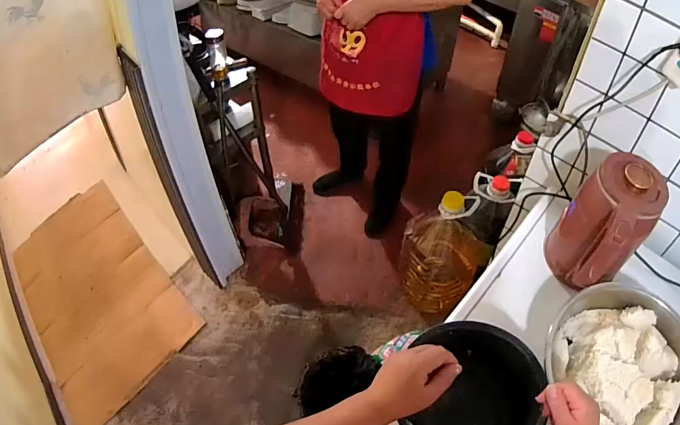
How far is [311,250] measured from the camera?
1.71 m

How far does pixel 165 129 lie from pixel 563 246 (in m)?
1.02

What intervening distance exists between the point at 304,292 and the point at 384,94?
776mm

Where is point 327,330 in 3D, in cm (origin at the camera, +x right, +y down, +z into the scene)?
(-5.6, 42.2, 146.2)

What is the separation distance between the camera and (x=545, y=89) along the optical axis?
71.29 inches

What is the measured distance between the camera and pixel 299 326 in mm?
1481

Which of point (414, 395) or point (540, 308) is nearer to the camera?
point (414, 395)

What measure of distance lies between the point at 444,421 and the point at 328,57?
111.2 centimetres

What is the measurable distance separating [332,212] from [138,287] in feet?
3.24

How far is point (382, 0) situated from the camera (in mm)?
1021

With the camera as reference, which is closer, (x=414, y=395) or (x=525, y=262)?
(x=414, y=395)

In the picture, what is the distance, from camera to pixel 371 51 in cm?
119.8

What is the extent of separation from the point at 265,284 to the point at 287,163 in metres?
0.67

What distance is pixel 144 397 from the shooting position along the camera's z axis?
139.8cm

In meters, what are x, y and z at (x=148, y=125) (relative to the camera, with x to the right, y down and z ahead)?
(-0.577, -0.240, 1.118)

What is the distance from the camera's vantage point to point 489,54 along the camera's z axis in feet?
8.11

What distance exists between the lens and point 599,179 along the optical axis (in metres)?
0.53

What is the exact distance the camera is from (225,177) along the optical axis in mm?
1596

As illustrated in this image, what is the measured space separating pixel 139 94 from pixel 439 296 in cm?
116.4

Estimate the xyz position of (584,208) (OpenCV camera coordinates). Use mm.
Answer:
(385, -4, 578)

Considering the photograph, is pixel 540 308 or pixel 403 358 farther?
pixel 540 308
